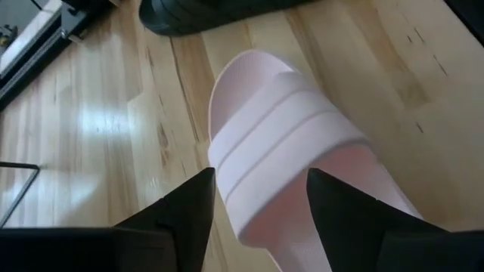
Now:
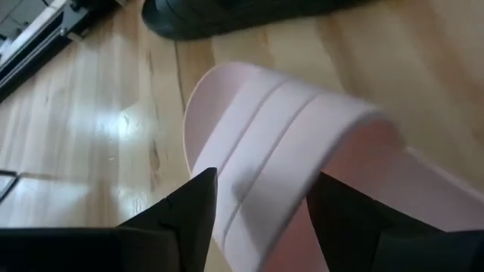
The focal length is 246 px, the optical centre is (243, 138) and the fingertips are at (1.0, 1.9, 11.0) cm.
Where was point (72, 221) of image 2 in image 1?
[95, 205]
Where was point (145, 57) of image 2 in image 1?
[144, 53]
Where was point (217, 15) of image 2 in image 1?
[205, 13]
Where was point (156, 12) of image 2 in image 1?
[153, 12]
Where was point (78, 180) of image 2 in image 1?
[96, 169]
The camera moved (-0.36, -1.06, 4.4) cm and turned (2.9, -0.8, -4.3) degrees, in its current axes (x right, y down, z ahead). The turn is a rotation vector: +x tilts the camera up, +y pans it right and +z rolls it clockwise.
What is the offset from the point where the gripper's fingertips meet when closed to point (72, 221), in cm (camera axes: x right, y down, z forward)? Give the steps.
Same point in image 1: (95, 205)
Lens distortion: small
Corrected for the turn = (95, 205) rotated by (-2.9, 0.8, 4.3) degrees = (93, 207)
Disparity in x = 93 - 72 = 21 px
Pixels from centre = 93 - 243 = -150 px
Depth = (focal length * move right - pixels from centre * move ahead) / disparity = (246 * (-0.36) - (-150) * 4.4) / 21 = (-88.56 - (-660)) / 21 = 571.44 / 21 = 27.2 cm
Right of the camera ≈ -19.2 cm
Down from the camera ≈ 9.3 cm
From the fingertips = (right, down, depth) - fingertips = (-19.2, 9.3, 27.2) - (1.0, 1.9, 11.0) = (-20.2, 7.4, 16.2) cm
Is that point where the fingertips would close? no
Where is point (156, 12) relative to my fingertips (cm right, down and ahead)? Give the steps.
Same point in image 1: (153, 12)
Lens distortion: small, but there's too little parallax to triangulate reliably
Depth ≈ 24.6 cm
Right of the camera = (x - centre x) * depth / focal length = (156 - 243) * 24.6 / 246 = -8.7 cm
Down from the camera = (y - centre y) * depth / focal length = (12 - 138) * 24.6 / 246 = -12.6 cm
From the fingertips = (right, down, depth) - fingertips = (-8.7, -12.6, 24.6) - (1.0, 1.9, 11.0) = (-9.7, -14.5, 13.6) cm
Is that point where the fingertips would close? no
